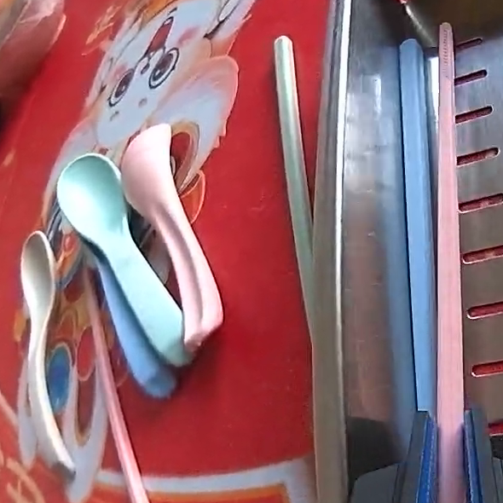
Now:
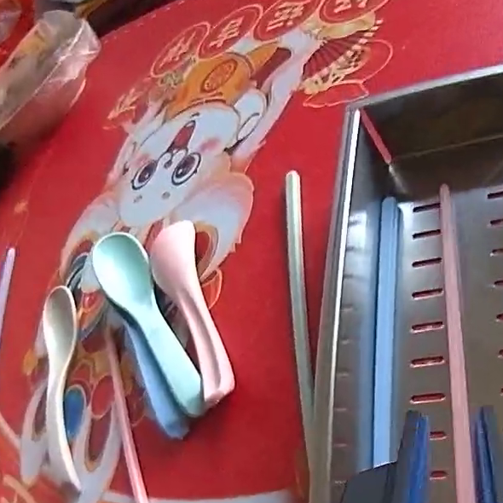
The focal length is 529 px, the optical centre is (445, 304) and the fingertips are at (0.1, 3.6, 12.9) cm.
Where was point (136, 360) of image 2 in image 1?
[108, 303]
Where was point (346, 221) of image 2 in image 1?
[346, 74]
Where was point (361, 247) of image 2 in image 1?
[378, 108]
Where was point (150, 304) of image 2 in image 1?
[121, 231]
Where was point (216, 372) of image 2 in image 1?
[198, 305]
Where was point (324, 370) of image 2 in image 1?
[328, 289]
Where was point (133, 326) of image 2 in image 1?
[102, 261]
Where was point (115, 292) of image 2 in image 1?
[83, 225]
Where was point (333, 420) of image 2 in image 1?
[347, 360]
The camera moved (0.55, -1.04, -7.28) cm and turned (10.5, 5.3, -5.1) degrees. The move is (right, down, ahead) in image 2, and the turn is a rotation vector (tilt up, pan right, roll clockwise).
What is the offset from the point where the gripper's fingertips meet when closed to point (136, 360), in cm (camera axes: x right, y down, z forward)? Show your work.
In image 1: (108, 303)
Lens distortion: noticeable, but triangulation still works here
Corrected for the turn = (108, 303) rotated by (-10.5, -5.3, 5.1) degrees = (27, 369)
Disparity in x = 27 - 136 = -109 px
Pixels from centre = 27 - 445 = -418 px
Depth = (focal length · move right - pixels from centre · move ahead) / disparity = (529 · 0.55 - (-418) · (-7.28)) / (-109) = (290.95 - 3043.04) / (-109) = -2752.09 / (-109) = 25.2 cm
Right of the camera ≈ -16.9 cm
Down from the camera ≈ 3.1 cm
From the fingertips = (right, down, depth) - fingertips = (-16.9, 3.1, 25.2) - (0.1, 3.6, 12.9) = (-17.0, -0.5, 12.3) cm
Is that point where the fingertips would close? no
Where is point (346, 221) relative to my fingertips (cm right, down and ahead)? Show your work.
In image 1: (346, 74)
Lens distortion: too large to triangulate
Depth ≈ 21.3 cm
Right of the camera = (x - centre x) · depth / focal length = (346 - 445) · 21.3 / 529 = -4.0 cm
Down from the camera = (y - centre y) · depth / focal length = (221 - 304) · 21.3 / 529 = -3.3 cm
From the fingertips = (right, down, depth) - fingertips = (-4.0, -3.3, 21.3) - (0.1, 3.6, 12.9) = (-4.1, -6.9, 8.4) cm
Is that point where the fingertips would close? no
